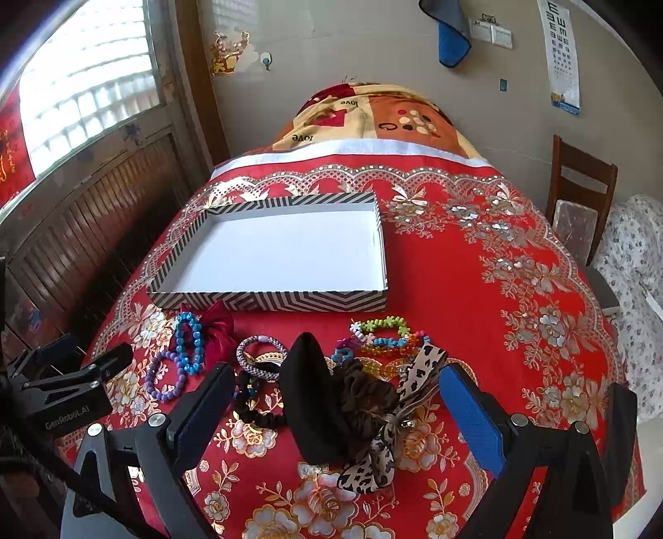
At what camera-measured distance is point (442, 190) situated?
0.454 metres

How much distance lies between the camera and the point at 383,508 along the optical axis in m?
0.152

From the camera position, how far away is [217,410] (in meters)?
0.093

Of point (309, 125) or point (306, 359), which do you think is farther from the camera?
point (309, 125)

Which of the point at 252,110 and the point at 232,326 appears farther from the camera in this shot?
the point at 252,110

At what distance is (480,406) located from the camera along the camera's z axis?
7.5cm

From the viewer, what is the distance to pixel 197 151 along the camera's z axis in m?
0.693

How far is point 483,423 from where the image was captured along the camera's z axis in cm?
7.0

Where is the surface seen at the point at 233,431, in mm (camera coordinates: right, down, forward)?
(-96, 132, 207)

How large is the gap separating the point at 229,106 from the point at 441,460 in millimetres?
1082

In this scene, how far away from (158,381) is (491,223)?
1.866 feet

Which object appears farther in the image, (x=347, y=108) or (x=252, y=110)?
(x=252, y=110)

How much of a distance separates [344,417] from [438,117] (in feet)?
2.614

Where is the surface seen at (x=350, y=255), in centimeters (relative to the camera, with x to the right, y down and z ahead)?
(2.3, -5.4, 35.2)

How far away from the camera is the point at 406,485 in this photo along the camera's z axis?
0.163m

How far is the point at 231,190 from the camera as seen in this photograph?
0.525m

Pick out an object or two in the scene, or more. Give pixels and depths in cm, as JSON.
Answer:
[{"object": "leopard-print ribbon bow", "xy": [373, 464], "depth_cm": 14.2}, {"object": "brown scrunchie", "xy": [365, 394], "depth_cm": 20.0}]

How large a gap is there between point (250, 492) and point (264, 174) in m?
0.580
